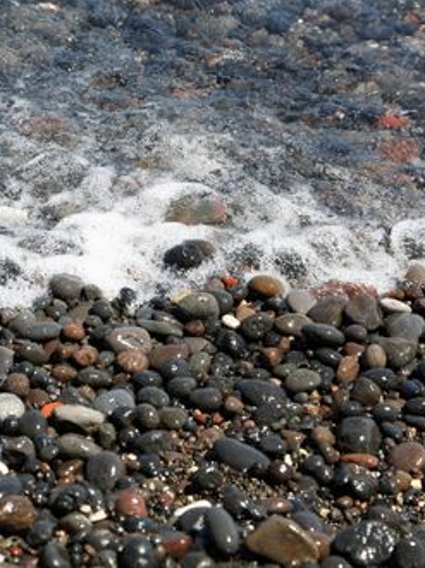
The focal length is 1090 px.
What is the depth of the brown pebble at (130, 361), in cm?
513.3
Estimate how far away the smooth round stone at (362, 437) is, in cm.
471.9
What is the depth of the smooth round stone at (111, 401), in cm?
487.9
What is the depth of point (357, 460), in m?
4.625
